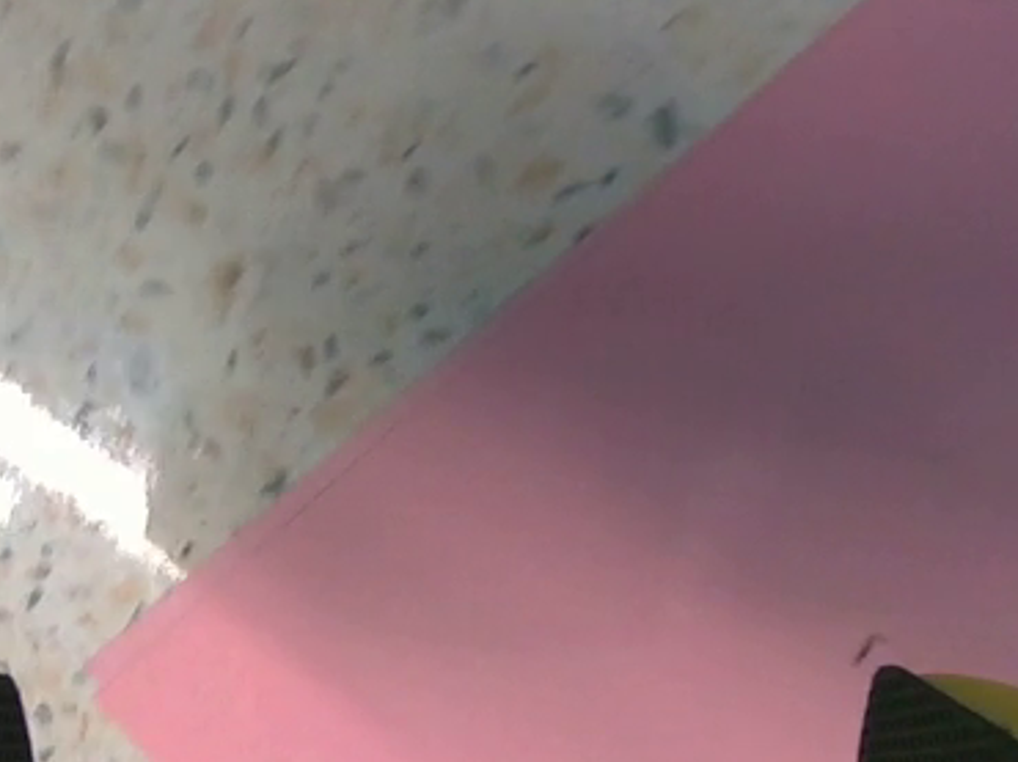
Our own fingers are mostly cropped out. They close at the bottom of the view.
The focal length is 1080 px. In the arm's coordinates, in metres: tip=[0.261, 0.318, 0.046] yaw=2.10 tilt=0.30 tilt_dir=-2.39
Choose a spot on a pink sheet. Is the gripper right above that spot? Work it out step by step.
Pink sheet: at (934, 369)
Where the gripper would land: (468, 568)
Error right in the image ~ 0.052 m
Error up in the image ~ 0.024 m
Image right, in the arm's axes = (cos(yaw), sin(yaw)) = (cos(2.10), sin(2.10)) = (-0.505, 0.863)
Image up, in the arm's axes = (-sin(yaw), cos(yaw)) = (-0.863, -0.505)
Move = error right * image right + error up * image up = 0.052 * (-0.505, 0.863) + 0.024 * (-0.863, -0.505) = (-0.047, 0.033) m
Target = tip + move = (0.261, 0.318) + (-0.047, 0.033) = (0.214, 0.351) m
Distance to move = sqrt((-0.047)**2 + 0.033**2) = 0.057 m
Lined up (within 0.02 m)? 0.057 >= 0.02, so no
